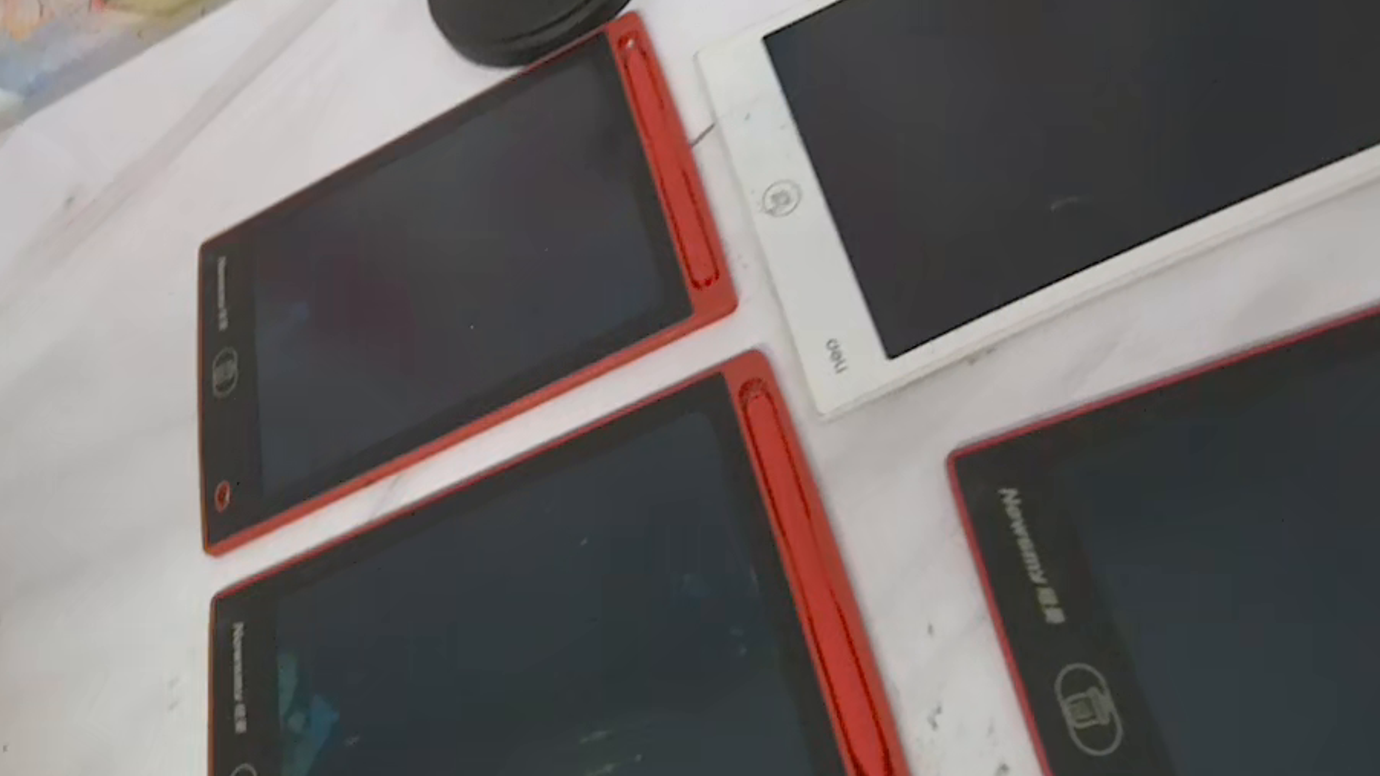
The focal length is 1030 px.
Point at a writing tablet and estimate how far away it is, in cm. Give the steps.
Location: (502, 254)
Edge pixels: (198, 393), (690, 158)
Size in the image = sqrt((690 - 198)^2 + (393 - 158)^2) = 545 px
Real size ≈ 22.4 cm
Distance from the camera = focal length * real size / size in the image = 1030 * 22.4 / 545 = 42.3 cm
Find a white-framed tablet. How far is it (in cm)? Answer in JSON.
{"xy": [981, 126], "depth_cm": 34.7}
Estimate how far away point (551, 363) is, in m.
0.369
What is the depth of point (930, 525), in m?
0.300
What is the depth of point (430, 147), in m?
0.440
